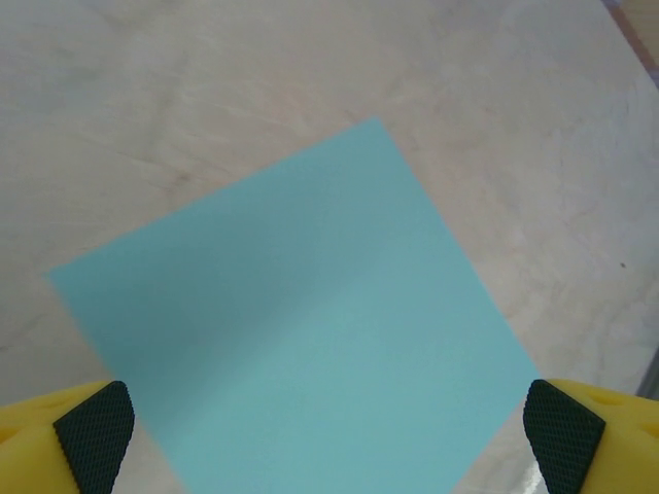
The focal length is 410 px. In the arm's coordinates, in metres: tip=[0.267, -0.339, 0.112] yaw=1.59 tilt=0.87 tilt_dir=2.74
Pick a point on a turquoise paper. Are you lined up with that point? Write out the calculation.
Turquoise paper: pixel (305, 339)
Going straight down, the gripper lands at: (232, 393)
Error right in the picture ~ 0.032 m
Error up in the picture ~ 0.023 m
Picture right, in the arm's axes = (cos(yaw), sin(yaw)) = (cos(1.59), sin(1.59)) = (-0.019, 1.000)
Picture up, in the arm's axes = (-sin(yaw), cos(yaw)) = (-1.000, -0.019)
Move = error right * picture right + error up * picture up = 0.032 * (-0.019, 1.000) + 0.023 * (-1.000, -0.019) = (-0.024, 0.032) m
New position = tip + move = (0.267, -0.339) + (-0.024, 0.032) = (0.243, -0.307) m
Length of the move = sqrt((-0.024)**2 + 0.032**2) = 0.040 m
Lined up (within 0.02 m)? 0.040 >= 0.02, so no
